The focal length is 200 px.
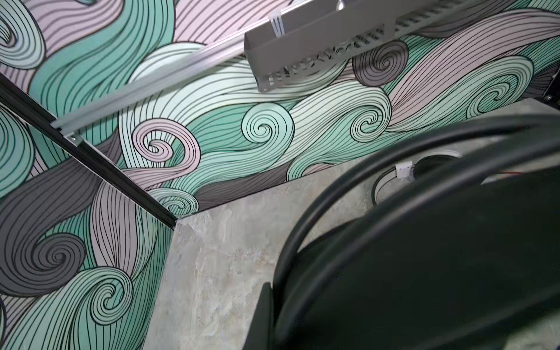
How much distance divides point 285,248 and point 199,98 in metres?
0.480

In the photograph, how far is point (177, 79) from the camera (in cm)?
41.0

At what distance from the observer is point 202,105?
0.483 meters

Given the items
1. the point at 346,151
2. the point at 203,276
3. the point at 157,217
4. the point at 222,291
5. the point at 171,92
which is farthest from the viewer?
the point at 157,217

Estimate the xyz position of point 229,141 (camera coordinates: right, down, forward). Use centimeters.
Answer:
(-13.0, -10.3, 55.6)

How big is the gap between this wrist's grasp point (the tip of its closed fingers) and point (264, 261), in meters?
0.430

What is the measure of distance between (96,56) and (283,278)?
543mm

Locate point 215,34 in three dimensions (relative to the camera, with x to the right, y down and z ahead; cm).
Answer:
(-11.8, -26.9, 38.8)

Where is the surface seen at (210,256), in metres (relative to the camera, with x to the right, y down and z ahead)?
(-0.186, 0.205, 0.563)

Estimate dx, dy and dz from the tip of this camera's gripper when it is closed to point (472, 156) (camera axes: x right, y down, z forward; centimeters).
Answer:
(5.2, -5.7, -4.3)

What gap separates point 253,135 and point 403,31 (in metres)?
0.376

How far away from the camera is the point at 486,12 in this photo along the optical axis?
16.07 inches

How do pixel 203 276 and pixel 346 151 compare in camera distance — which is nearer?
pixel 203 276

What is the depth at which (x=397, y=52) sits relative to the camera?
445mm

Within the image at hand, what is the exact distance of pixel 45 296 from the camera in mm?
380

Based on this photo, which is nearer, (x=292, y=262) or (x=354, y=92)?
(x=292, y=262)

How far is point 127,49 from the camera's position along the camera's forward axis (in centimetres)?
38.8

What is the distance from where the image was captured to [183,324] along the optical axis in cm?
47.0

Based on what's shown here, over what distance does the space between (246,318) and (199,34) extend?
0.559 meters

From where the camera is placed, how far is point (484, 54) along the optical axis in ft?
1.520

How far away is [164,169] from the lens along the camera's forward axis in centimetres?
59.5

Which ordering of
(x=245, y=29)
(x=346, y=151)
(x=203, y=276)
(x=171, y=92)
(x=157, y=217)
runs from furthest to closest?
1. (x=157, y=217)
2. (x=346, y=151)
3. (x=203, y=276)
4. (x=171, y=92)
5. (x=245, y=29)

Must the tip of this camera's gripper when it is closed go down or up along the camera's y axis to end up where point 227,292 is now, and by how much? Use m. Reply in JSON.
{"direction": "down", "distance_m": 0.206}

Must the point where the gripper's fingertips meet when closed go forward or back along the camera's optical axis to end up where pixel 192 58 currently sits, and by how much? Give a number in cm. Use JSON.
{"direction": "forward", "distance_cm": 29.7}

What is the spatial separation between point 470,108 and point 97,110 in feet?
3.121

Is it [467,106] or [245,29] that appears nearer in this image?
[245,29]

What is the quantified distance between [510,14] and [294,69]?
1.662ft
